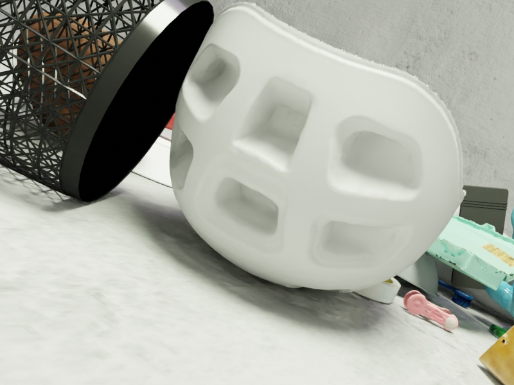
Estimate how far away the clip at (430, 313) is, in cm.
58.5
